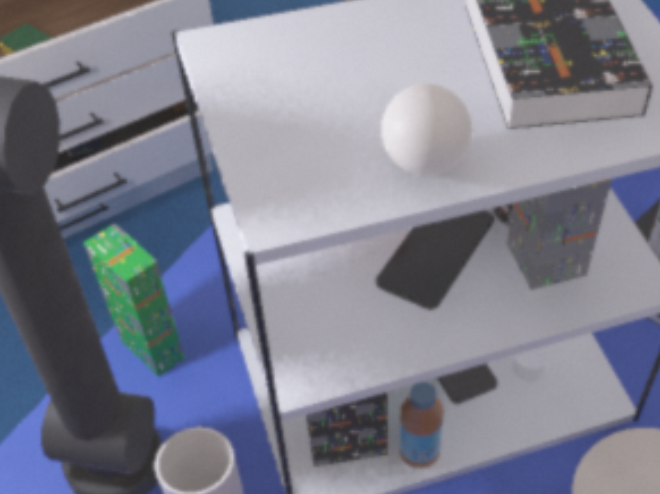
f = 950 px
Question: What distance is the bottle at pixel (x=420, y=427) from the camera at in mm? Reply in plain English.
Answer: The bottle at pixel (x=420, y=427) is at a depth of 1075 millimeters.

Question: how far is it the ball at pixel (x=427, y=130) to the phone at pixel (x=434, y=259)
(in mm) Reply in plain English.
Answer: The vector from the ball at pixel (x=427, y=130) to the phone at pixel (x=434, y=259) has a length of 316 millimeters.

Question: I need the actual distance from the bottle at pixel (x=420, y=427) to the mug at pixel (x=196, y=472), not the on-screen one. (in mm) Reply in plain English.
Answer: The distance separating the bottle at pixel (x=420, y=427) and the mug at pixel (x=196, y=472) is roughly 285 millimeters.

